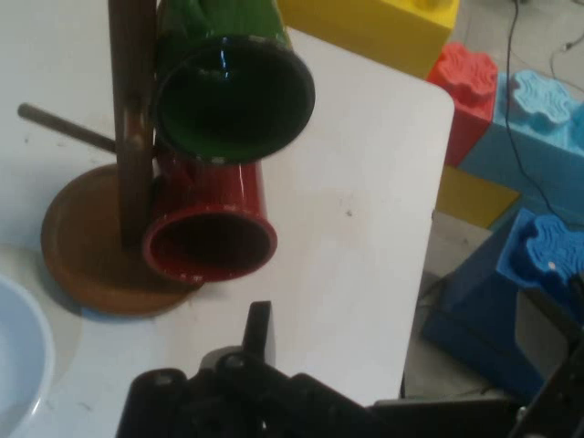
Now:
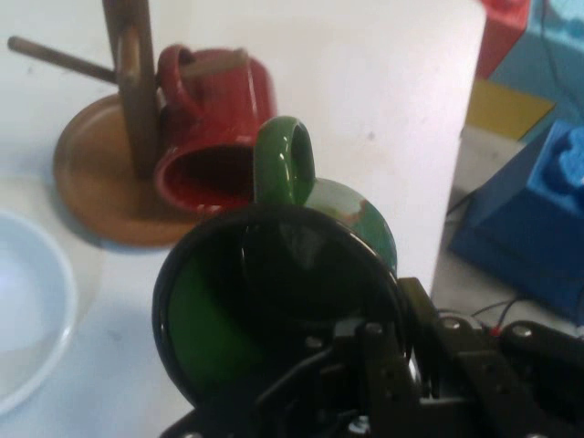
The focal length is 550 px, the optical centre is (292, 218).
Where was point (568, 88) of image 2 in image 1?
[532, 180]
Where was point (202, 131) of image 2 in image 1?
[193, 201]
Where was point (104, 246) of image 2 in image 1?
[83, 315]
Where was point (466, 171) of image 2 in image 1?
[438, 255]
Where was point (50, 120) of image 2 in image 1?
[40, 189]
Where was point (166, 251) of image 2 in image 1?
[146, 321]
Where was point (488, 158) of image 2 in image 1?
[458, 243]
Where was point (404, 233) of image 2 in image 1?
[382, 308]
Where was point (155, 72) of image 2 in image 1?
[153, 144]
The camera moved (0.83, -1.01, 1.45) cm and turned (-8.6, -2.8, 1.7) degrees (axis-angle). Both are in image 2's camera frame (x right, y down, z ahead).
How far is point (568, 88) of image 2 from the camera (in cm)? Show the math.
Match in image 1: (532, 180)
Lens distortion: small
Corrected for the turn = (532, 180) rotated by (8.6, 2.8, -1.7) degrees = (568, 86)
Parallax in y = 86 - 88 = -2 px, too small to triangulate
Depth: about 106.0 cm
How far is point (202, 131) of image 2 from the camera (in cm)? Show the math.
Match in image 1: (193, 201)
Lens distortion: small
Corrected for the turn = (193, 201) rotated by (8.6, 2.8, -1.7) degrees = (218, 120)
Parallax in x = 218 - 202 = 16 px
Pixels from centre = 218 - 292 = -74 px
Depth = (focal length * move right - pixels from centre * move ahead) / parallax = (550 * 0.83 - (-74) * 1.45) / 16 = (456.5 - (-107.3)) / 16 = 563.8 / 16 = 35.2 cm
